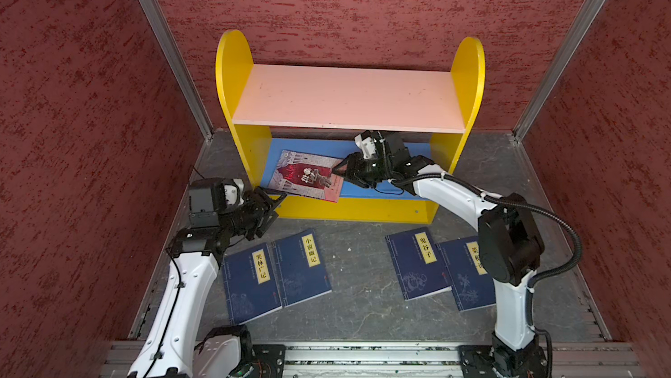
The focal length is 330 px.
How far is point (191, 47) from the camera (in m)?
0.99
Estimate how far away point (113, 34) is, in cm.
77.1
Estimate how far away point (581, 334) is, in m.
0.81
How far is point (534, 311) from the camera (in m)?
0.84
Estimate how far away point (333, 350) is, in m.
0.79
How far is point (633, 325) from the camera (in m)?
0.78
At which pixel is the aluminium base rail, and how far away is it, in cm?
(308, 361), 76.7 cm
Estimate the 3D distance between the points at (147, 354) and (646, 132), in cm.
103.6
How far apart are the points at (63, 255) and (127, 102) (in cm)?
38.2
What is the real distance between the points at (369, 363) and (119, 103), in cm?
86.4
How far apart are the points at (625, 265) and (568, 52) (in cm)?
61.8
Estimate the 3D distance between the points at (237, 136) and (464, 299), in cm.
69.2
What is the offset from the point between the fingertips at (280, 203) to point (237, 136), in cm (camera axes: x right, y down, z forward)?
-8.0, -15.7, -7.4
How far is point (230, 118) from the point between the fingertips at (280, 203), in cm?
23.6
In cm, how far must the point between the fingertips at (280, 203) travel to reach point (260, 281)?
23.7
